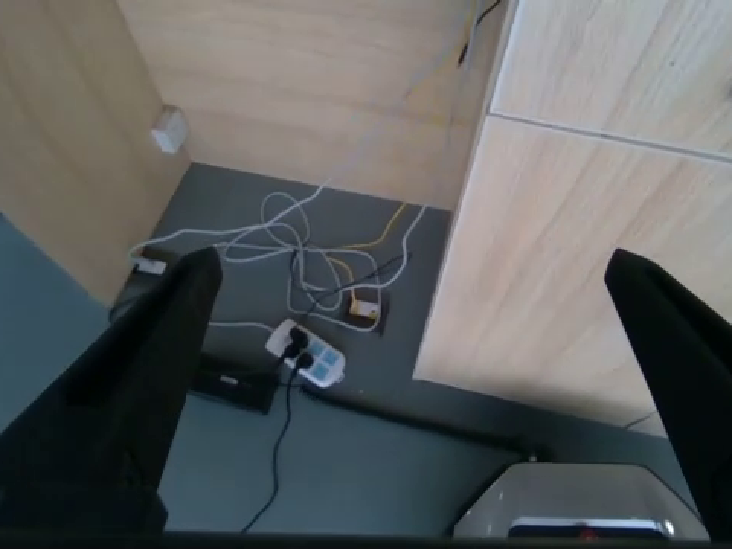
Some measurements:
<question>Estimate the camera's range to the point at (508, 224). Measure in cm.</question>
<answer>50.4</answer>
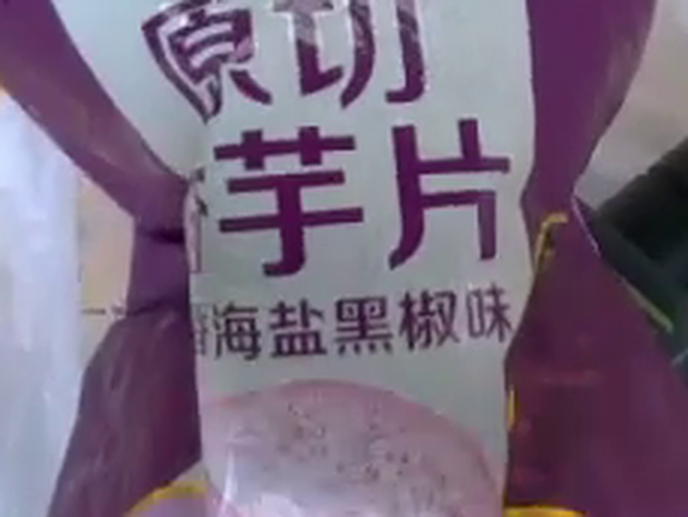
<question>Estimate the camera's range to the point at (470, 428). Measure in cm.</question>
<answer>11.6</answer>
